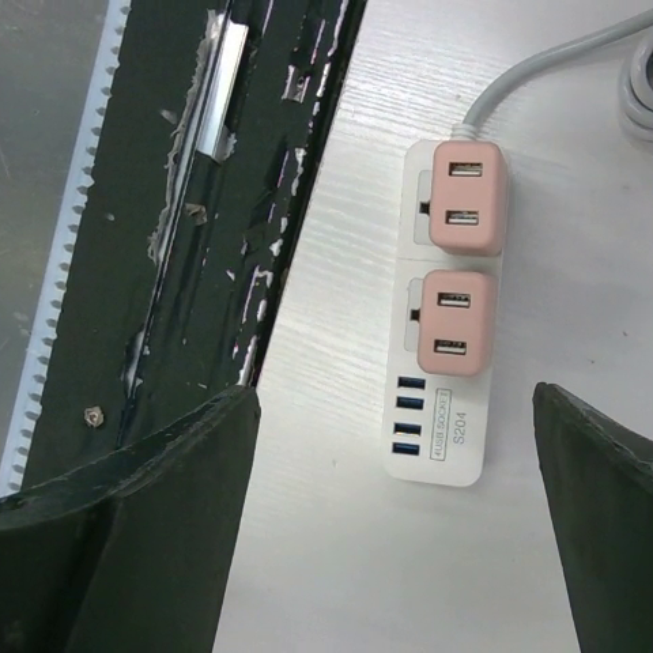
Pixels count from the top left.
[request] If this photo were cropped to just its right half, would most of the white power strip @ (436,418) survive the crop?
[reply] yes
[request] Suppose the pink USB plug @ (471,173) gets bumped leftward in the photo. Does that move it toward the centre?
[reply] yes
